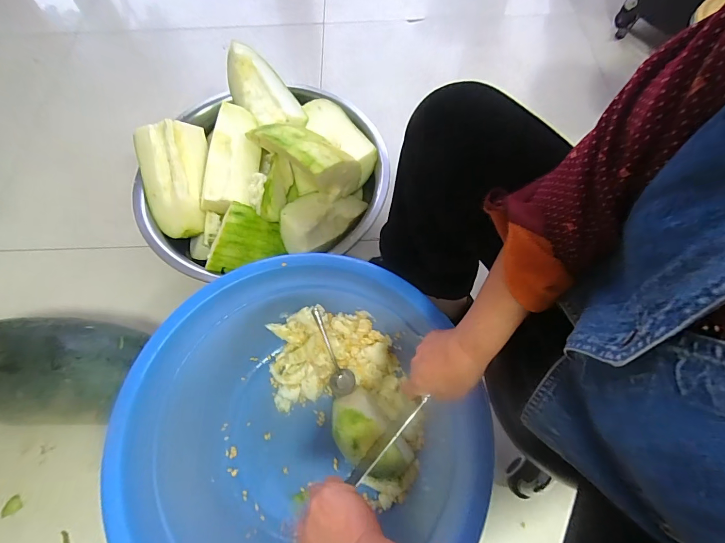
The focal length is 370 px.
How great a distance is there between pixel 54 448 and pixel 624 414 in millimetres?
860

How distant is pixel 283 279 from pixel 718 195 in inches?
20.16

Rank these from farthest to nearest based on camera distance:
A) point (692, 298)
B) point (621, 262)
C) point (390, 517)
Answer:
1. point (390, 517)
2. point (621, 262)
3. point (692, 298)

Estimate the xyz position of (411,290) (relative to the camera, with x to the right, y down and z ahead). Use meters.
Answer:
(0.075, 0.029, 0.559)

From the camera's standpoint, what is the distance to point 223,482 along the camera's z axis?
61.3 centimetres

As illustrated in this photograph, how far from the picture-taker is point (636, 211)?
0.250 metres

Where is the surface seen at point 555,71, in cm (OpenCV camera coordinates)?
(57.5, -59.6, 109.4)

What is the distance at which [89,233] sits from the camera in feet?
2.867

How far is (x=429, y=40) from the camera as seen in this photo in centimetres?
113.2

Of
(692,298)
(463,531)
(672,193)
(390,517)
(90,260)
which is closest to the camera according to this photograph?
(692,298)

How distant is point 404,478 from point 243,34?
4.159ft

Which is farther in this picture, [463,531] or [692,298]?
[463,531]

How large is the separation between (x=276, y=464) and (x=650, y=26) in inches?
54.95

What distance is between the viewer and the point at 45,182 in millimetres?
942

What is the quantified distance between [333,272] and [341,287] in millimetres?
36

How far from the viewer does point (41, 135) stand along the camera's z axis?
3.346 feet

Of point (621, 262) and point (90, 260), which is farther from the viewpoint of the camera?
point (90, 260)

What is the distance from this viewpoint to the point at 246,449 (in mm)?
645

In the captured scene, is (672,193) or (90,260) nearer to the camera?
(672,193)

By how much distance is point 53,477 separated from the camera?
636 mm

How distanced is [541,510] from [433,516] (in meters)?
0.238

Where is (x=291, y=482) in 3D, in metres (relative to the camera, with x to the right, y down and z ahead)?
(-0.121, 0.360, 0.626)

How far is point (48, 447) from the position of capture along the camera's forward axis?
65.4 cm
